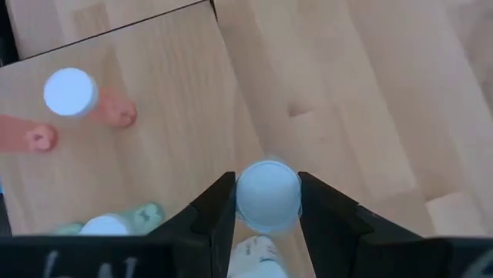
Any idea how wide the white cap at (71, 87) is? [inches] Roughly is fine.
1 in.
